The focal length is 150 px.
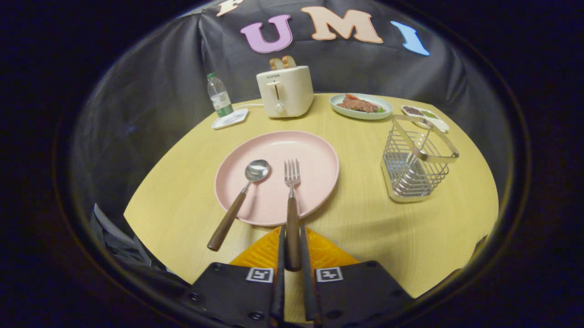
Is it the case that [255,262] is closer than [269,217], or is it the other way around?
[255,262]

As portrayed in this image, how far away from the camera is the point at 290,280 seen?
0.403ft

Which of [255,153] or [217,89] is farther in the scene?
[217,89]

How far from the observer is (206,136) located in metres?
0.444

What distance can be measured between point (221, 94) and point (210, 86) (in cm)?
5.8

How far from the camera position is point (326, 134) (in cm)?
33.4

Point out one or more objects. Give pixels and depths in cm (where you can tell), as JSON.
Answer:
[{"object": "cream toaster", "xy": [285, 91], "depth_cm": 34.4}, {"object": "fork", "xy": [292, 181], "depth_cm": 22.9}, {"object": "spoon", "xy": [243, 191], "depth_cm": 20.2}, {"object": "water bottle", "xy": [219, 96]}, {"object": "small sauce dish", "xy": [425, 115]}, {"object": "wire cutlery holder", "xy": [418, 162]}]

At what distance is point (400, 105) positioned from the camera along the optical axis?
17.48 inches

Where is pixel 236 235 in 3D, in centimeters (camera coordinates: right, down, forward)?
(-8.2, 10.3, 17.7)

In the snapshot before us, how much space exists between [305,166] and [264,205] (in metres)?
0.100

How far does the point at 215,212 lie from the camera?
210 mm

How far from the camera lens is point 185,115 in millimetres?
695

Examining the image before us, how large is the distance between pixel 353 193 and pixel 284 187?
0.104 m

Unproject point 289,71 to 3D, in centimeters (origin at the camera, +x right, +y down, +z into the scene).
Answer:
(-1.7, -28.9, 30.2)

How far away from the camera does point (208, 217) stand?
0.205 metres

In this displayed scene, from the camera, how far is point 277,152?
292 millimetres

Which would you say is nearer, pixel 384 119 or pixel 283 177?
pixel 283 177

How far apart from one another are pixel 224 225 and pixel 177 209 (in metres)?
0.183
